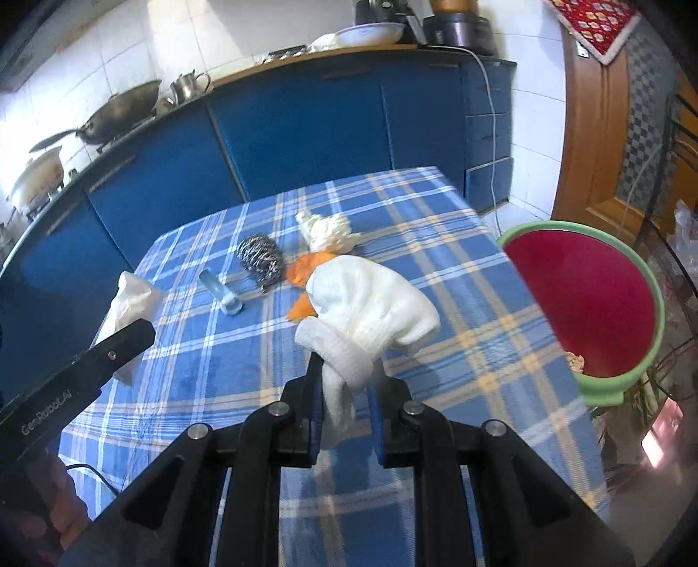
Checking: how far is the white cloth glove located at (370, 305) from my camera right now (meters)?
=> Estimated at 0.117 meters.
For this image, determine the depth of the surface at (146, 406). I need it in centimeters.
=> Depth: 18.9 centimeters.
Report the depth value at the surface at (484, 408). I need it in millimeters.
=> Maybe 141 millimeters.
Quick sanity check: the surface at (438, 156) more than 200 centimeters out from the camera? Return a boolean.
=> False
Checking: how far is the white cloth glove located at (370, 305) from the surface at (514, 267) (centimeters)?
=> Approximately 17.9 centimeters.
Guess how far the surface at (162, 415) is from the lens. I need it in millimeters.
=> Somewhere near 181 millimeters.
